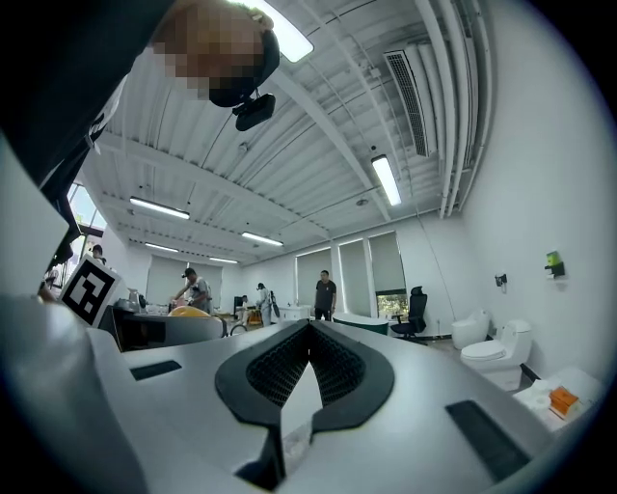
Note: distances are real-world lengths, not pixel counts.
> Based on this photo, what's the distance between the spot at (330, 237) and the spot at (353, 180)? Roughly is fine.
It's about 203 cm.
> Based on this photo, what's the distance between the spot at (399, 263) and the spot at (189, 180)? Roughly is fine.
It's about 444 cm.
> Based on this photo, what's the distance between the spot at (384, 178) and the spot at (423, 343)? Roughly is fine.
It's about 305 cm.
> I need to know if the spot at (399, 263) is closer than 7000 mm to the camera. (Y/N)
Y.
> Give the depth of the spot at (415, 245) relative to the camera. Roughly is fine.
Maybe 280 cm.
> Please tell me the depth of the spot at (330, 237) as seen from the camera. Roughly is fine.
Depth: 405 cm.
